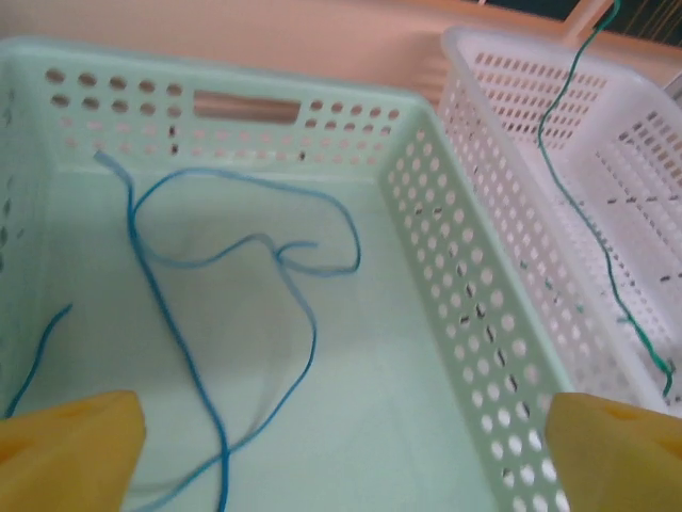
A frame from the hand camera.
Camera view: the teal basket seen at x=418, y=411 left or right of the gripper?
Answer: right
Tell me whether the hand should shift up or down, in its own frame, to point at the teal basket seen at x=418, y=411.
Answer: down
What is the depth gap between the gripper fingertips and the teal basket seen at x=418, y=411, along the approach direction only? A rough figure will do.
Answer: 12 centimetres
